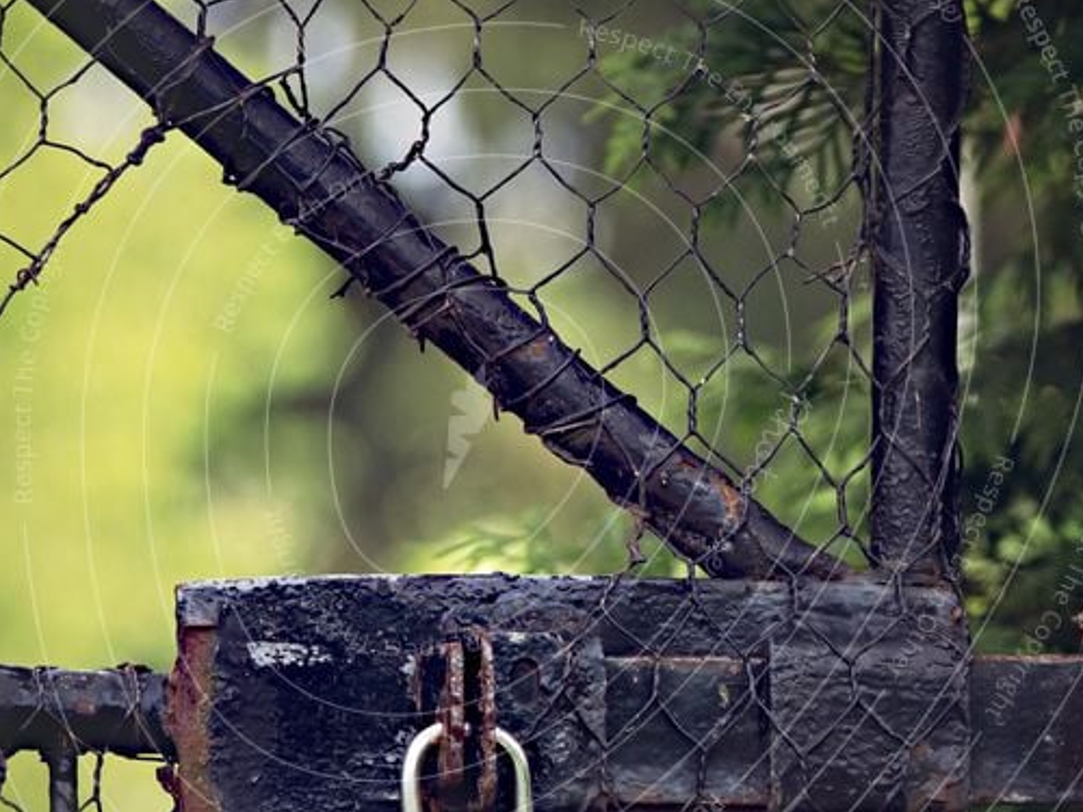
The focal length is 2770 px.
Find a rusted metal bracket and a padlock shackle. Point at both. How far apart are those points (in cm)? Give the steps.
Rusted metal bracket: at (583, 706), depth ≈ 74.0 cm
Padlock shackle: at (419, 758), depth ≈ 71.7 cm
Gap across the image ≈ 4.5 cm
Depth gap = 74.0 − 71.7 = 2.3 cm
Straight-line distance = √(gap across the image² + depth gap²) = √(4.5² + 2.3²) = 5.1 cm
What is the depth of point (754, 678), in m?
0.751
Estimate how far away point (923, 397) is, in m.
0.779
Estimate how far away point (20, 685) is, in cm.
73.4
